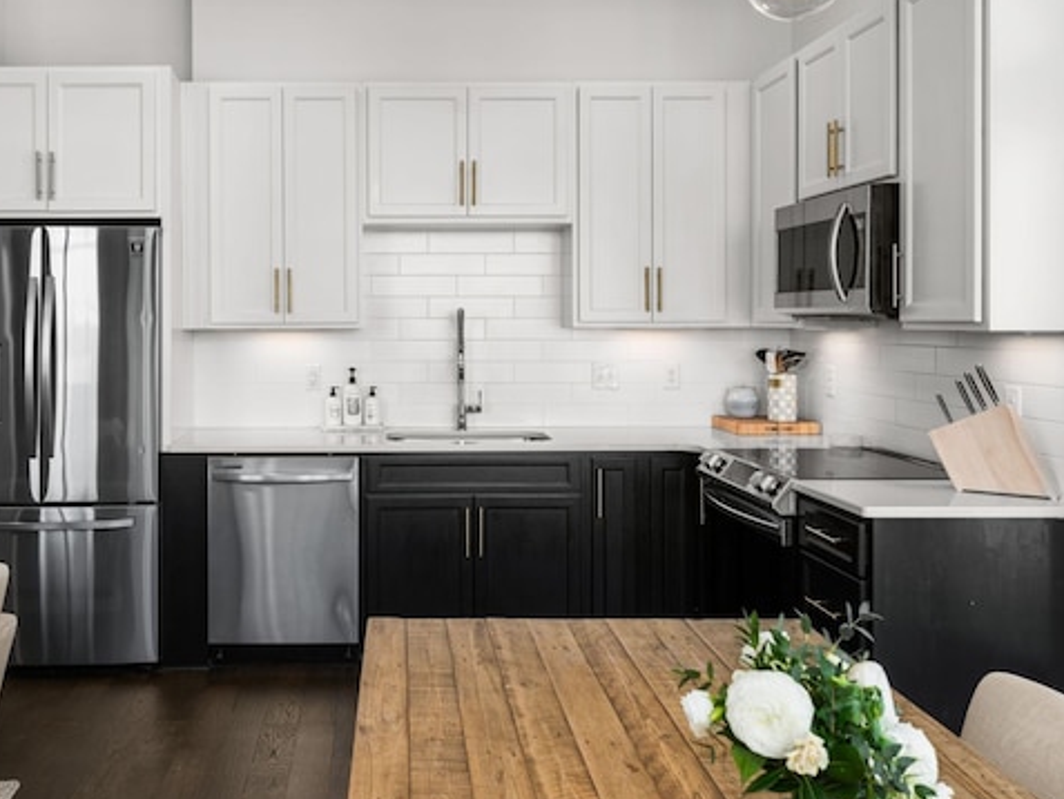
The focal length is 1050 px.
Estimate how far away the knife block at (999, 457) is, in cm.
298.8
